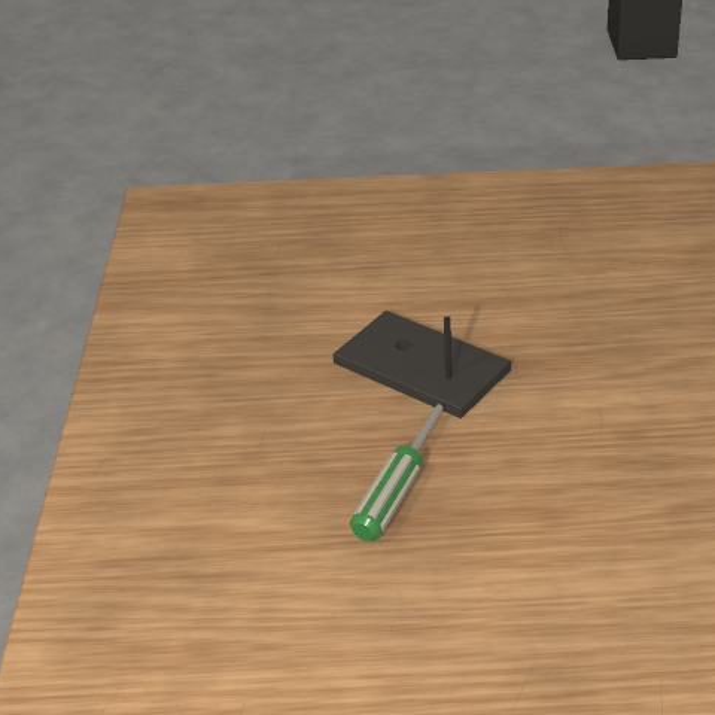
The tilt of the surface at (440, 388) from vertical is 90 deg.
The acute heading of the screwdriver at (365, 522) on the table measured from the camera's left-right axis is 65 deg.
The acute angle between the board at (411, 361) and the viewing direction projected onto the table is 49 deg.
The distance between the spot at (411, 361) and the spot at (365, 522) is 15.0 cm.
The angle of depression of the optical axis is 38 deg.
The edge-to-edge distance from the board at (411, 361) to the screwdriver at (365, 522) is 0.7 cm.
